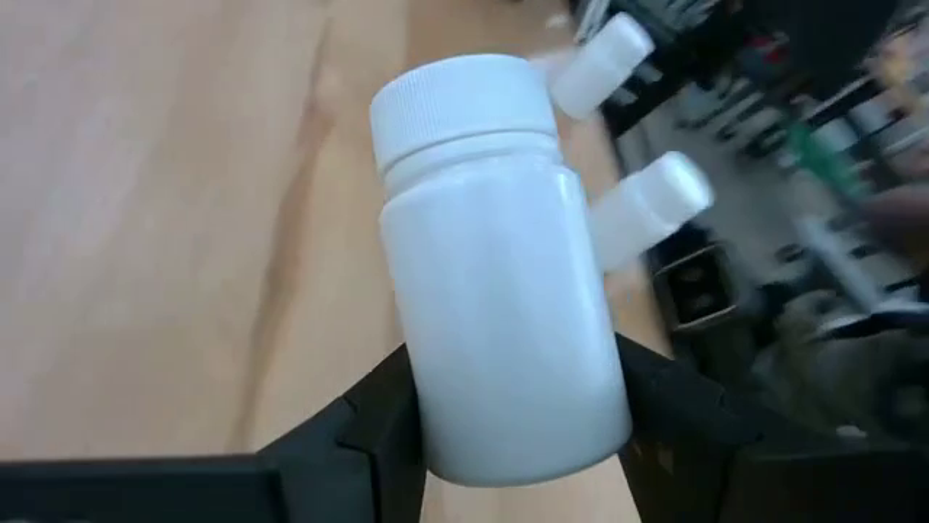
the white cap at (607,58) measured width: 1.5 inches
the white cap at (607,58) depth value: 13.0 inches
